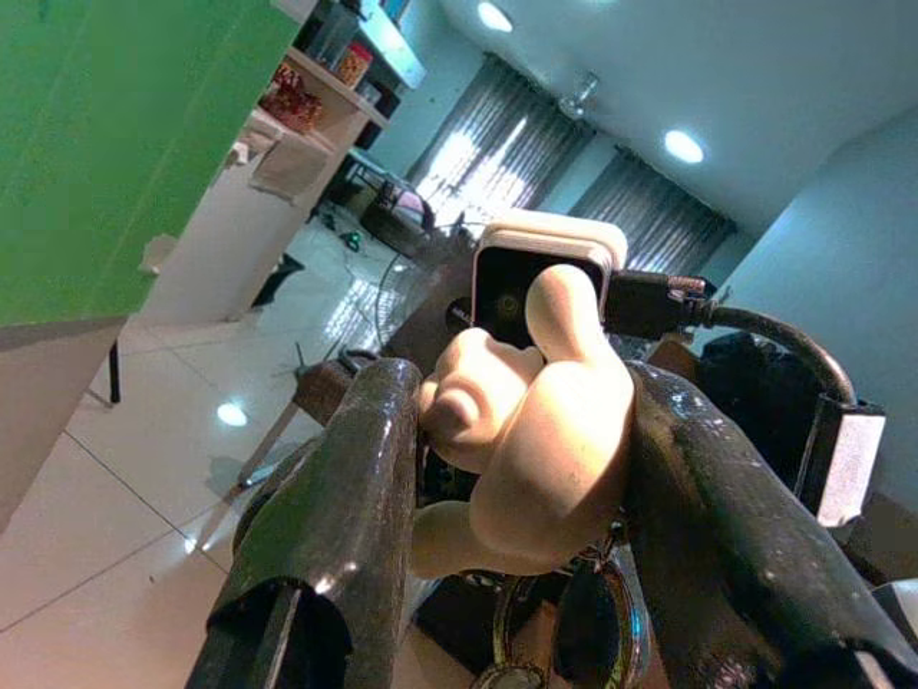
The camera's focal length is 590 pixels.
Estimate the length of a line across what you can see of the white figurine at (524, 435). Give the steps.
Actual size: about 4.8 cm
Opposite edges: (517, 572), (533, 284)
Size in the image = sqrt((533 - 517)^2 + (572 - 284)^2) = 288 px
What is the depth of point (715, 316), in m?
0.17
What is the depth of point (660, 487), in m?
0.07
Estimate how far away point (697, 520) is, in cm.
6.5
